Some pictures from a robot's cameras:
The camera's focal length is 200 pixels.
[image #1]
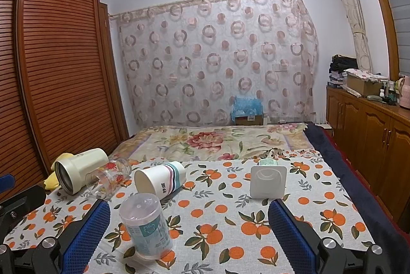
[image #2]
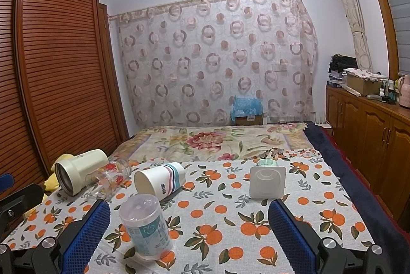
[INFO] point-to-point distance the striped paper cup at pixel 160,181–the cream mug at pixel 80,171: 21.8 centimetres
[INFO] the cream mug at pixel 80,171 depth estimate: 41.3 centimetres
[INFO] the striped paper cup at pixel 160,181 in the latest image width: 6.1 centimetres
